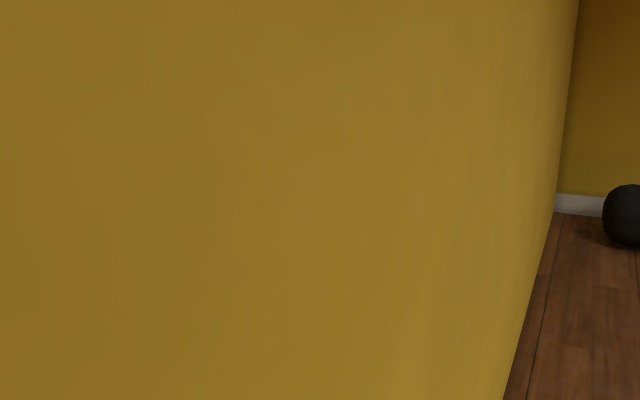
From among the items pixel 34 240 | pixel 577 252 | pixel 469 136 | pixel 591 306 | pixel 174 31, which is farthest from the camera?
pixel 577 252

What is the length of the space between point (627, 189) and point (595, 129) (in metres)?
0.343

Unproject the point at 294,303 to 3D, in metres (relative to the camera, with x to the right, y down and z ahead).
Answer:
(-0.011, 0.047, 0.232)

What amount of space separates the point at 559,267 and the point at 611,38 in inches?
38.46

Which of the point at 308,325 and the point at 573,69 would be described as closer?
the point at 308,325

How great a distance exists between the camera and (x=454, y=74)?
0.438m

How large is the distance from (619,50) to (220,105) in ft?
7.730

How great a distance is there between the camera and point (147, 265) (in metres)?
0.149

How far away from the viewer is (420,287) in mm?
425

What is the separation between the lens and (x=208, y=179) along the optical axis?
0.168 meters

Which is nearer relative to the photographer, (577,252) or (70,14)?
(70,14)

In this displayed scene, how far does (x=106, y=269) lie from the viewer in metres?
0.136

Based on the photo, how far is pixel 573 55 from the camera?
2.166 m

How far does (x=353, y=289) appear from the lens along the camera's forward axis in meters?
0.293

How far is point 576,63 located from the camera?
7.120 feet

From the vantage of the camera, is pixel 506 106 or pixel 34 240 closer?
pixel 34 240

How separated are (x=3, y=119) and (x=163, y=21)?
0.175 ft

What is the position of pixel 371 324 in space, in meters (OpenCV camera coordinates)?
(0.033, 0.079, 0.328)

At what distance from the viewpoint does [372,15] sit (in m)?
0.270

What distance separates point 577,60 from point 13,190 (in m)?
2.424

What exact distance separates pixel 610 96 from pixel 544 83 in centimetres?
119.6

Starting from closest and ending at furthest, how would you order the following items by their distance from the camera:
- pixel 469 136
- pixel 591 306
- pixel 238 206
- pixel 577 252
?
1. pixel 238 206
2. pixel 469 136
3. pixel 591 306
4. pixel 577 252

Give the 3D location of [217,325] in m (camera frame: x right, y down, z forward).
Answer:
(-0.036, 0.044, 0.183)
